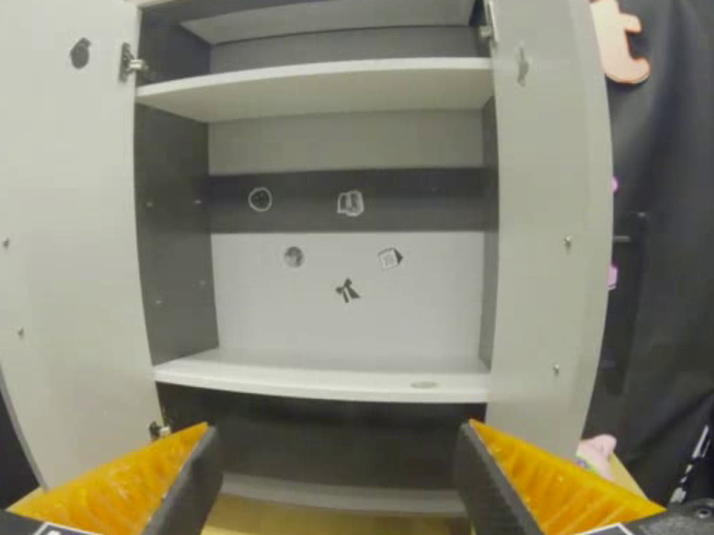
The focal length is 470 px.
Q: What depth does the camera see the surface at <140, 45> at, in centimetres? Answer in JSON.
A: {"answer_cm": 53.6}
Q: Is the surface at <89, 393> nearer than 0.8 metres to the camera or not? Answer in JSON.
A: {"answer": true}
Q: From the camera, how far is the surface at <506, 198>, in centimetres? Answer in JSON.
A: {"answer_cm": 48.5}
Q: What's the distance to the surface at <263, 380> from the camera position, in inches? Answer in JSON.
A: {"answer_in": 25.4}
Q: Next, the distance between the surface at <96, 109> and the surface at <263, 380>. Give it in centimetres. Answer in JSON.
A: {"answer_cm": 48.1}
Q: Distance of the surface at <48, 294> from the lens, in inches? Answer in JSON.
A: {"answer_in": 16.4}
